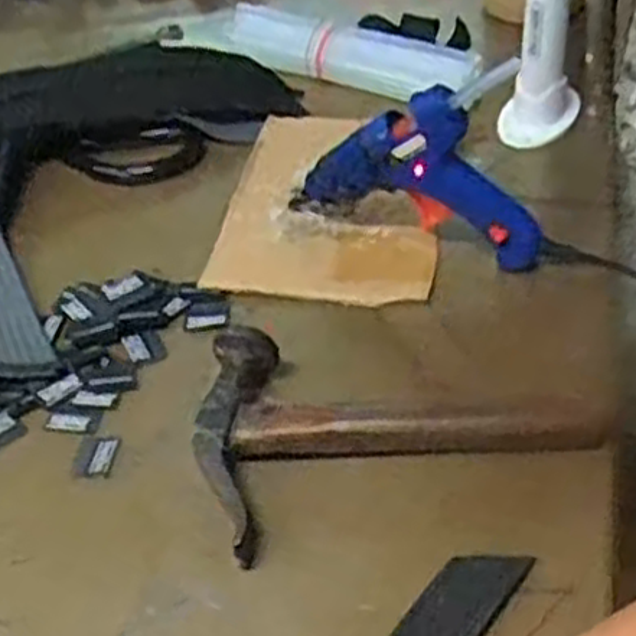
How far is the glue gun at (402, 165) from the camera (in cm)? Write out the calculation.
Endpoints: (292, 207), (526, 209)
True size: about 12.5 cm
Size in the image = sqrt((526 - 292)^2 + (209 - 207)^2) = 234 px
Focal length: about 950 px
Depth = focal length * true size / size in the image = 950 * 12.5 / 234 = 50.7 cm
